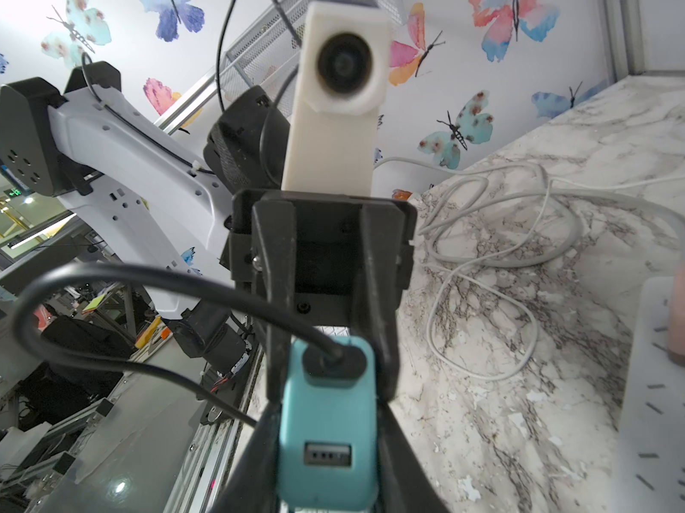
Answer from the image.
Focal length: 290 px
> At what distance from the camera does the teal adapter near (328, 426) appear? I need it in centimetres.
About 6.9 centimetres.
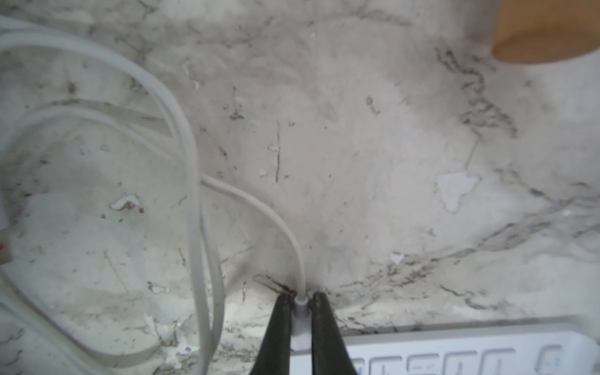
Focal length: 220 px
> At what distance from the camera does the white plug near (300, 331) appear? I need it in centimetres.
About 9.7 centimetres.
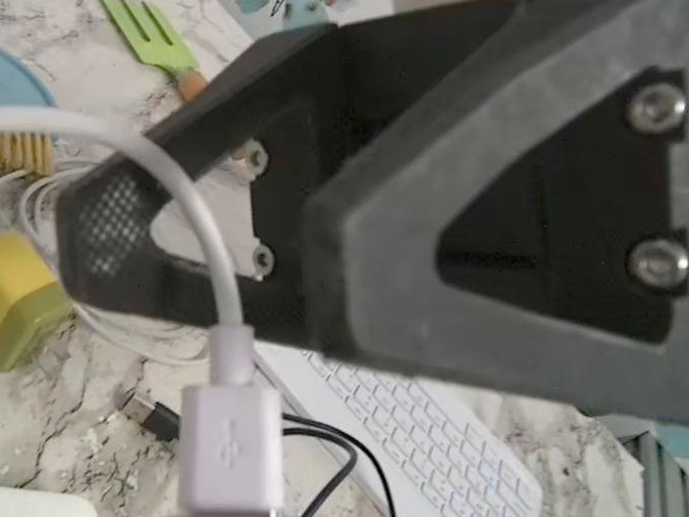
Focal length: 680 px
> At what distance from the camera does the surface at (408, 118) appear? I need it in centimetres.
About 8.3 centimetres.
